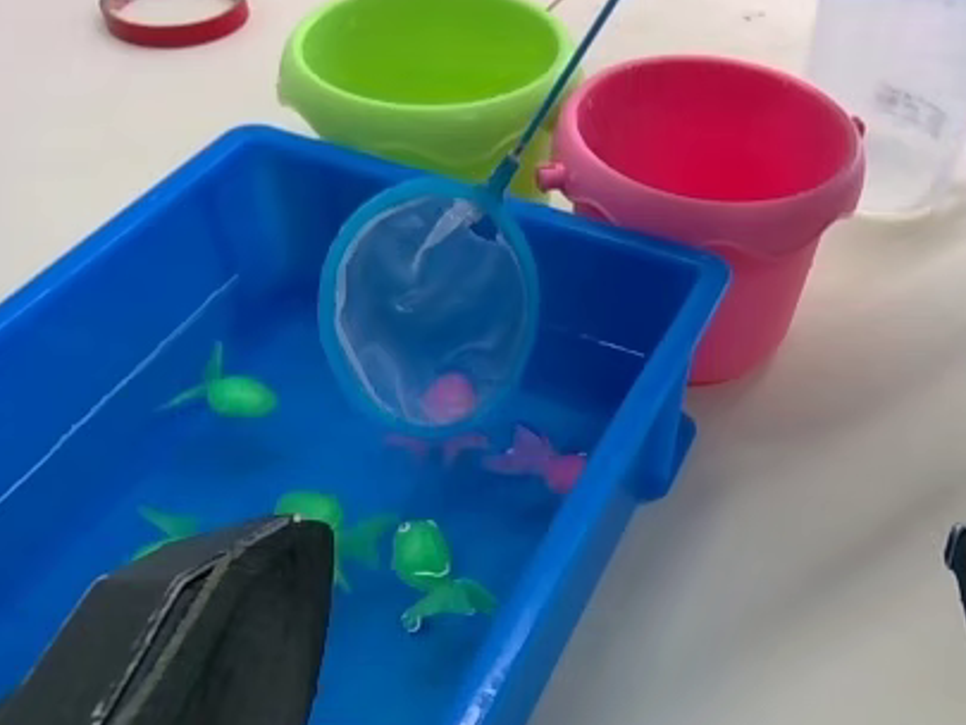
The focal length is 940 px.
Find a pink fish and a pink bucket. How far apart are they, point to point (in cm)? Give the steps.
Pink fish: pixel (533, 456), depth ≈ 33.5 cm
Pink bucket: pixel (728, 158), depth ≈ 40.5 cm
Gap across the image ≈ 15.4 cm
Depth gap = 40.5 - 33.5 = 7.0 cm
Distance = sqrt(gap across the image^2 + depth gap^2) = sqrt(15.4^2 + 7.0^2) = 16.9 cm
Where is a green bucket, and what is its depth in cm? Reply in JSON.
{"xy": [459, 110], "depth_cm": 34.4}
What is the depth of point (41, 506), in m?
0.287
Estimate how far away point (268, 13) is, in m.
0.599
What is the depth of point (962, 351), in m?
0.421
